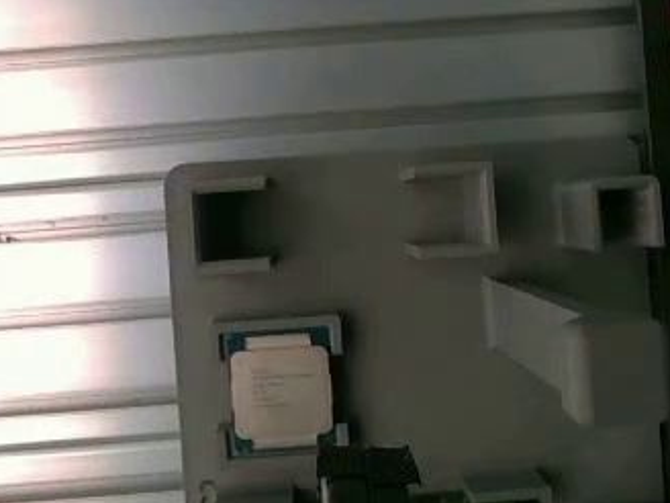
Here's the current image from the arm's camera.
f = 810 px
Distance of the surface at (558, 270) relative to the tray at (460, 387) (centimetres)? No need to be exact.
That's roughly 7 centimetres.
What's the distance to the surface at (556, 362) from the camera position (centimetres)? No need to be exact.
Close to 25 centimetres.
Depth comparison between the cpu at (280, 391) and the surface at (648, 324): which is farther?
Farther: the cpu at (280, 391)
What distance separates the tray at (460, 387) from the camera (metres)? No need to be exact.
The tray at (460, 387) sits about 0.38 metres away.
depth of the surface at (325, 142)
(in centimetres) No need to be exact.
Approximately 37 centimetres.
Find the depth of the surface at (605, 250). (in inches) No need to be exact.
15 inches or so.
